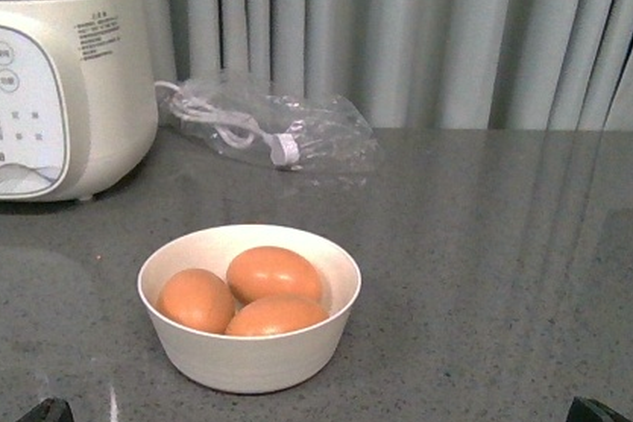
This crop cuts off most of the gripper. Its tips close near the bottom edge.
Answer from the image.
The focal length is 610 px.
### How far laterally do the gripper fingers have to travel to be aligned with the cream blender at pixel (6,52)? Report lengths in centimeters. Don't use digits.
left nineteen centimetres

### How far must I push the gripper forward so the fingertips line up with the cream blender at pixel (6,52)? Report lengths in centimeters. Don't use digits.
thirty-seven centimetres

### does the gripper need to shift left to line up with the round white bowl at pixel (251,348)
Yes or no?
yes

